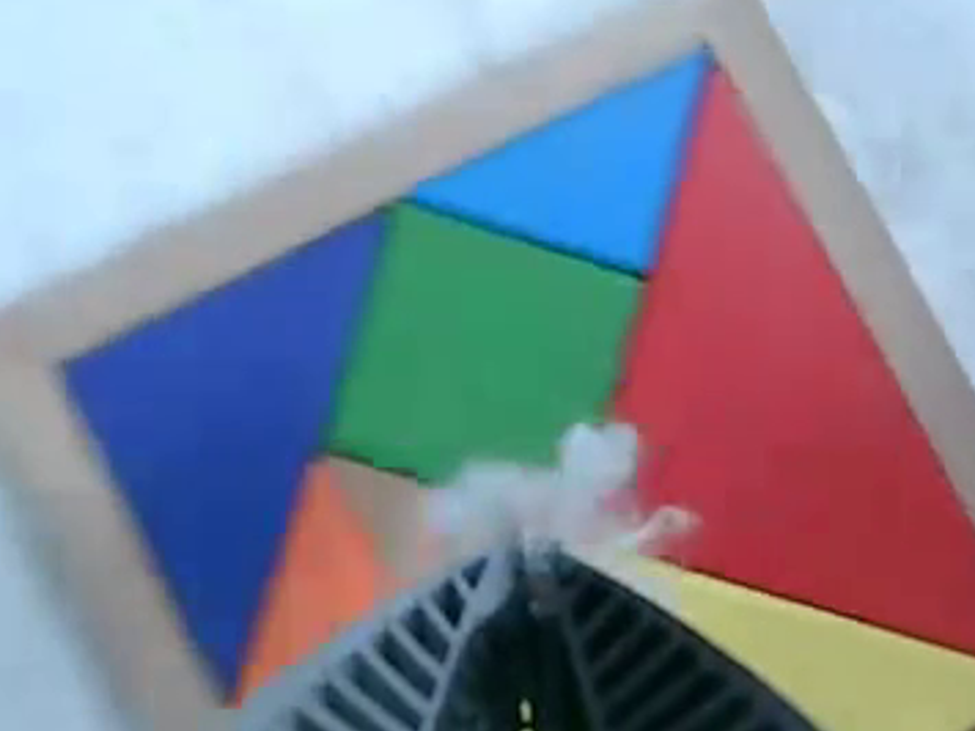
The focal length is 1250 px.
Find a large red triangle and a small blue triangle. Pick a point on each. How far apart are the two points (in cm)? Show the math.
Large red triangle: pixel (762, 397), depth ≈ 16.6 cm
Small blue triangle: pixel (578, 185), depth ≈ 16.4 cm
Difference in the image plane ≈ 3.7 cm
Depth difference = 16.6 - 16.4 = 0.2 cm
Distance = √(difference in the image plane² + depth difference²) = √(3.7² + 0.2²) = 3.7 cm
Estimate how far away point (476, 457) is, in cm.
16.0
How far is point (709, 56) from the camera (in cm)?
16.8
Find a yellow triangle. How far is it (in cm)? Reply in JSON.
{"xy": [896, 699], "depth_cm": 16.8}
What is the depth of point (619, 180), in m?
0.164
